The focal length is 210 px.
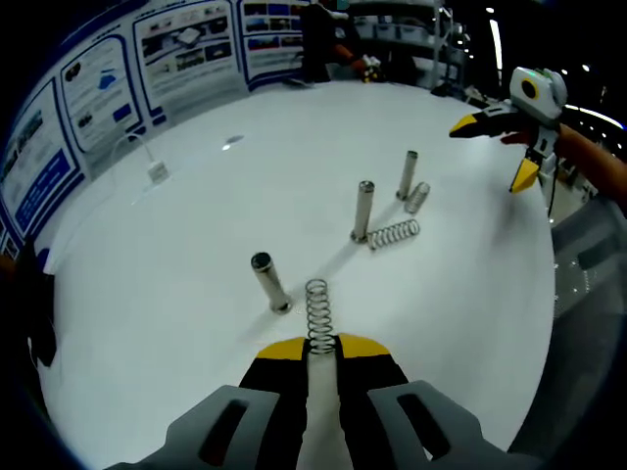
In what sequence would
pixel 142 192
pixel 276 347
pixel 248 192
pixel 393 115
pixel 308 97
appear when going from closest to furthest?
pixel 276 347
pixel 248 192
pixel 142 192
pixel 393 115
pixel 308 97

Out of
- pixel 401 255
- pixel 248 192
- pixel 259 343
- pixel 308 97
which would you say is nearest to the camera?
pixel 259 343

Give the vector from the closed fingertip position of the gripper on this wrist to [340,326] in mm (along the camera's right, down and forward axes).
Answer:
(13, 1, 19)

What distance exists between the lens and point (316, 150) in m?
0.31

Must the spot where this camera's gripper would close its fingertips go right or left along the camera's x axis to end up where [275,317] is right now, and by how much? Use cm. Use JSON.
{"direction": "left", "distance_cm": 3.3}

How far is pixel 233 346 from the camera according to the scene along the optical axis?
0.415 feet

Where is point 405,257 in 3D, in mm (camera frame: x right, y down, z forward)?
(77, 15, 169)

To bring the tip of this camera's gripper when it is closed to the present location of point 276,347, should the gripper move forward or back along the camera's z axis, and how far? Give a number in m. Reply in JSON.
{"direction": "back", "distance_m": 0.024}

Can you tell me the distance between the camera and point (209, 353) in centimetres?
12.1

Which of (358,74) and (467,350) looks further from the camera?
(358,74)

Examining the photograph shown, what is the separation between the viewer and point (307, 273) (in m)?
0.16

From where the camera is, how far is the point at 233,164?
0.30 meters

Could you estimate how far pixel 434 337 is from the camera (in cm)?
12.1

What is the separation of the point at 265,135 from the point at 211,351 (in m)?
0.38

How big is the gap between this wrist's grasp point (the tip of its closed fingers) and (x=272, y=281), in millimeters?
45

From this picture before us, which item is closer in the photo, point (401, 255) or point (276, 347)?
point (276, 347)

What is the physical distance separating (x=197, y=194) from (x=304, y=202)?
156 mm

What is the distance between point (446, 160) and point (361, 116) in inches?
9.94

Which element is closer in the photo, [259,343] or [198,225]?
[259,343]

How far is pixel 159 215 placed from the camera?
9.00 inches

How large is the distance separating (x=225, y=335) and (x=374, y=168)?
25.8cm

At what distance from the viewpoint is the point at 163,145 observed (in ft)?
1.54

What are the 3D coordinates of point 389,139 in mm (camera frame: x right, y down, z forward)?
(135, -186, 336)

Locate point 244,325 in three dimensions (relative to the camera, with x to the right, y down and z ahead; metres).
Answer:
(-0.053, 0.063, 0.137)

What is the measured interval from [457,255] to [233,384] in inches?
8.46

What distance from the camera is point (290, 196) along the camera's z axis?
230mm

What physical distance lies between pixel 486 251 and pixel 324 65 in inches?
56.60
